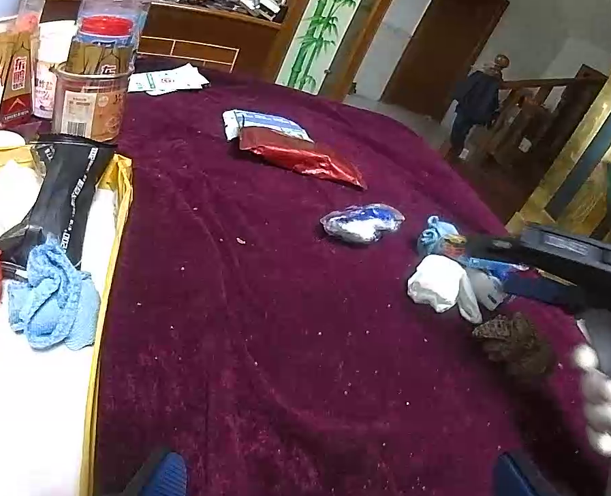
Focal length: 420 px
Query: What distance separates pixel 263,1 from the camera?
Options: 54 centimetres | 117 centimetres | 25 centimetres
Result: 117 centimetres
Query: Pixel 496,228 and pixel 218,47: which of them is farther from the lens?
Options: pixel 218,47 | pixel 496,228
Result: pixel 218,47
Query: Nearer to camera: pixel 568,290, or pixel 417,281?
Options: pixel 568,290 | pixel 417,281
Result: pixel 568,290
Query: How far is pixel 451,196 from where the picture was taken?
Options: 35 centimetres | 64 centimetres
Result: 64 centimetres
